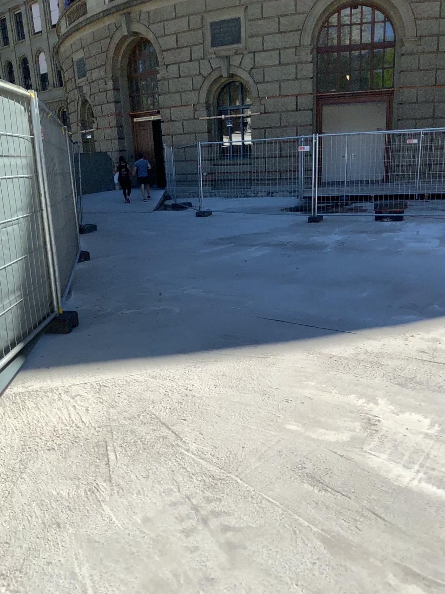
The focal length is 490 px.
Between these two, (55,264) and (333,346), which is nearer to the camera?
(333,346)

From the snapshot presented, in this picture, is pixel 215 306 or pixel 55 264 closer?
pixel 55 264

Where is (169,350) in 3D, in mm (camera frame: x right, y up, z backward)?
(-422, -429, -3832)

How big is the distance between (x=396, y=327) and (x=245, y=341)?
4.26 feet

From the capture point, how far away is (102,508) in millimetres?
2105

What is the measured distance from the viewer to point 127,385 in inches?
128

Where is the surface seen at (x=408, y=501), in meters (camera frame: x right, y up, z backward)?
(0.78, -0.87, -2.09)

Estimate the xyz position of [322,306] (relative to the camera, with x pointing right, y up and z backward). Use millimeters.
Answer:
(947, -106, -4723)

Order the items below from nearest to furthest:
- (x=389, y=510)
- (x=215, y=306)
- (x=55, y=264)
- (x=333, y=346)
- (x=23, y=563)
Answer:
(x=23, y=563) → (x=389, y=510) → (x=333, y=346) → (x=55, y=264) → (x=215, y=306)

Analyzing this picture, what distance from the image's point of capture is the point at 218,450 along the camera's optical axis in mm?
2510

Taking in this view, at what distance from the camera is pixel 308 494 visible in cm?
216

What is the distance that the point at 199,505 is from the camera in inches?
82.9

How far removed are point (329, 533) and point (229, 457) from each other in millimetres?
656

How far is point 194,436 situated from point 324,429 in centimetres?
70

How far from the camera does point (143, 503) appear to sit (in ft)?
6.98

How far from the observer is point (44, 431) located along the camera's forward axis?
2709 millimetres

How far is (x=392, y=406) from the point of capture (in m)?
2.87

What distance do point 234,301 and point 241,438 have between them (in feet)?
8.04

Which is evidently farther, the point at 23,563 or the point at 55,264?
the point at 55,264

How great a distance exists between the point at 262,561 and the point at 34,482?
1.13 m

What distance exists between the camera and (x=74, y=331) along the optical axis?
4.30 m

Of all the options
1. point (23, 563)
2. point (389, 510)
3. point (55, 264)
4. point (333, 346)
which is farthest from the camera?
point (55, 264)

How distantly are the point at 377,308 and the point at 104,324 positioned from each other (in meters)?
2.53
